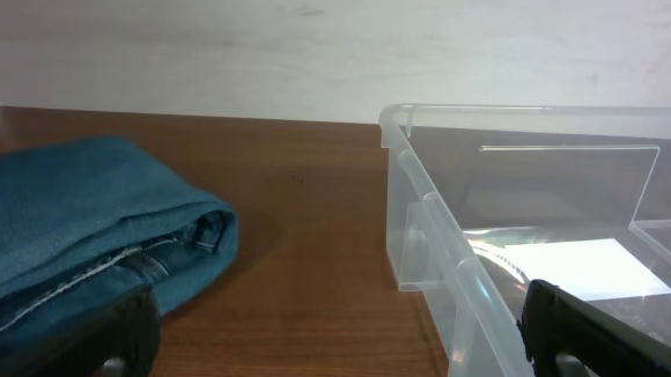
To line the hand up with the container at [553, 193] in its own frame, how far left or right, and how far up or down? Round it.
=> 8 inches to the right; 5 inches down
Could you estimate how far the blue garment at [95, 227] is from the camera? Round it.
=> 11 inches
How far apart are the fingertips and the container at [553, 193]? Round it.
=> 14 inches
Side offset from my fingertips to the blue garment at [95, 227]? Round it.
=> 7 inches to the left
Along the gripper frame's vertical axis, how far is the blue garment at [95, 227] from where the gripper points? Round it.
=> 3 inches down
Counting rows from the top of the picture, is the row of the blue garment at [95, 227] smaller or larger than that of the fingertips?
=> smaller
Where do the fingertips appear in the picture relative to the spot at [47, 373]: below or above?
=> above
